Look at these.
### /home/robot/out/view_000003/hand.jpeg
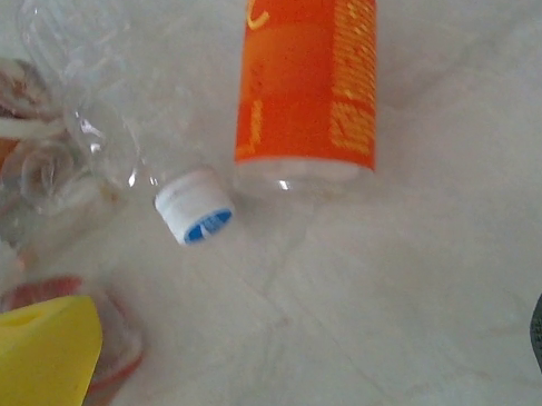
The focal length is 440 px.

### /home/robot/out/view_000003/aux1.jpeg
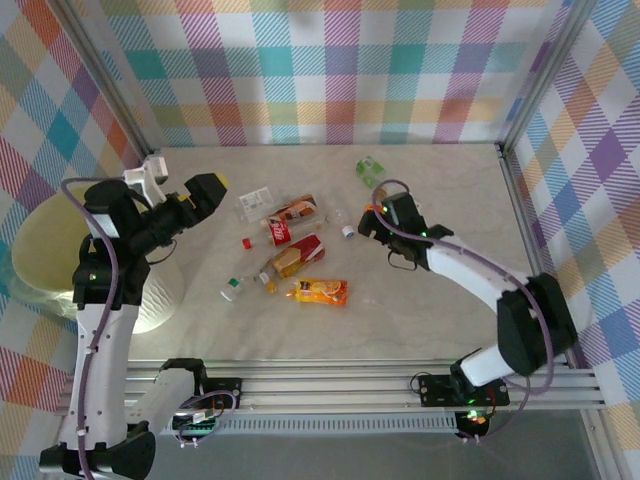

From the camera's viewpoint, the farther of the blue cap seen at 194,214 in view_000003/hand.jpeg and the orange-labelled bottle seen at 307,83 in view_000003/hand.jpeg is the blue cap.
